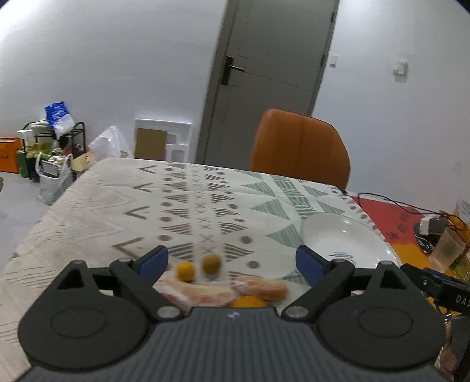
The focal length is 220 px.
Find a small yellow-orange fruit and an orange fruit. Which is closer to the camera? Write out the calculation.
Small yellow-orange fruit: pixel (184, 270), depth ≈ 24.8 cm
Orange fruit: pixel (249, 302), depth ≈ 21.1 cm
Depths: 21.1 < 24.8
Closer to the camera: orange fruit
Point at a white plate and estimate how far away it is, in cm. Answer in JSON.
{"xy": [361, 235], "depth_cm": 37.5}
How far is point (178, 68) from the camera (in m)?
1.363
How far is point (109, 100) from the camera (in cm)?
138.5
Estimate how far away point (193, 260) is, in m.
0.285
